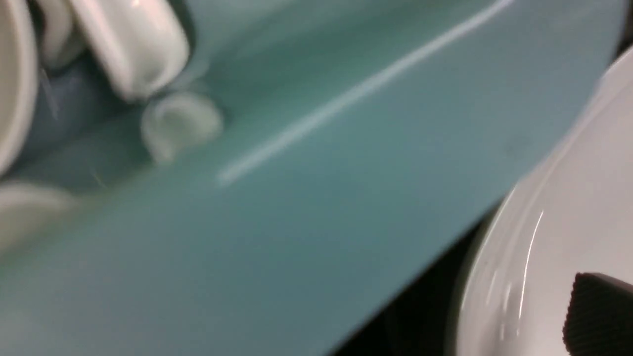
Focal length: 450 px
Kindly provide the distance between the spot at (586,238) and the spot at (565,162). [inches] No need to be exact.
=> 1 inch
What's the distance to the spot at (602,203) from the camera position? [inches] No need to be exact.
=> 6 inches
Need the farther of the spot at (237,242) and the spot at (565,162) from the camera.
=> The spot at (565,162)
